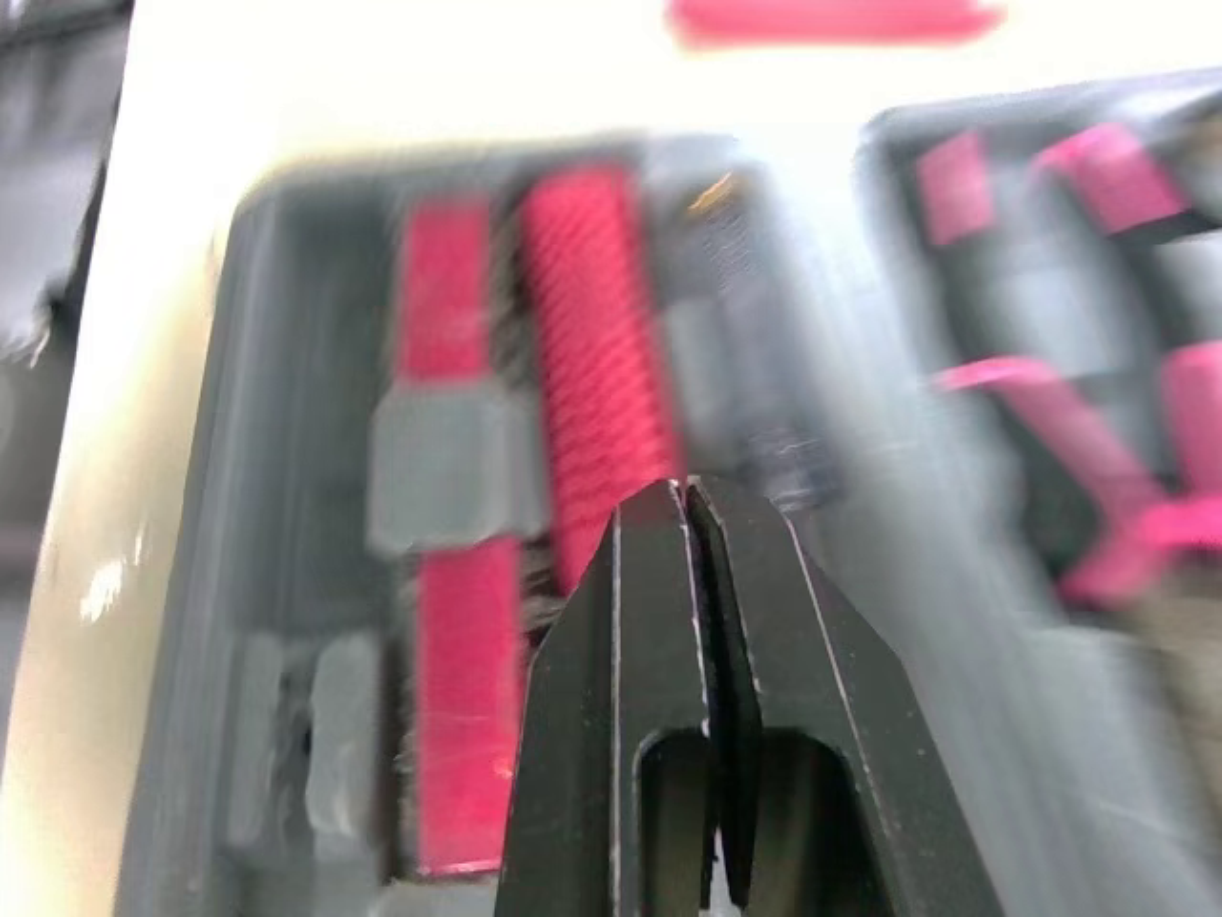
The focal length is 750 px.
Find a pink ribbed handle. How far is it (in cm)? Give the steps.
Pixel: (596, 365)
Edge pixels: (542, 383), (660, 372)
Size in the image = √((660 - 542)² + (383 - 372)²) = 119 px
Physical size ≈ 2.0 cm
Distance from the camera = focal length · physical size / size in the image = 750 · 2.0 / 119 = 12.6 cm
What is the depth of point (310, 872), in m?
0.100
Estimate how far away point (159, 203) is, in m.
0.170
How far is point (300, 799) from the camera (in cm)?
10.5
